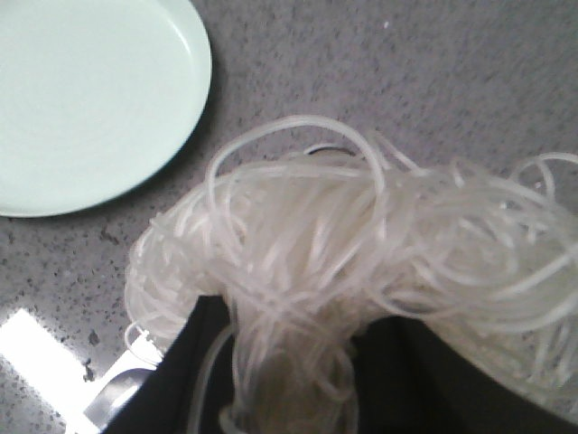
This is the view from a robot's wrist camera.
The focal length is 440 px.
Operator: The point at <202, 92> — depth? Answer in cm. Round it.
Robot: About 27 cm.
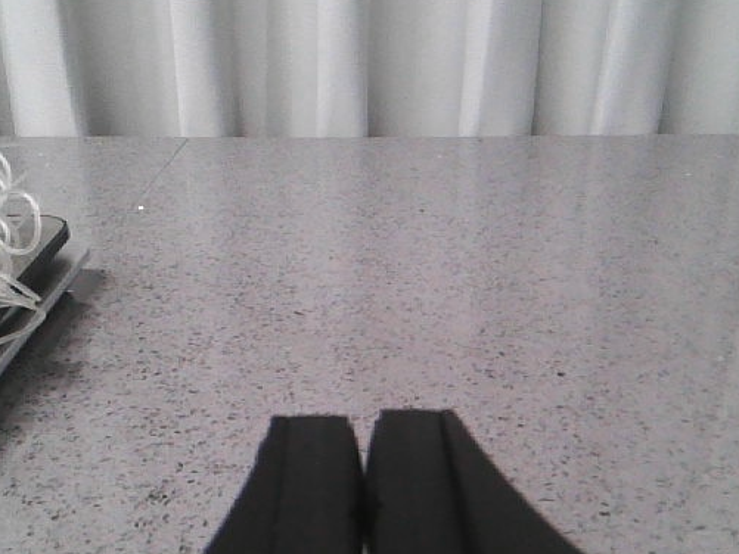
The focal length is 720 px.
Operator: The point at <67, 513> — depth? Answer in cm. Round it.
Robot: About 23 cm.
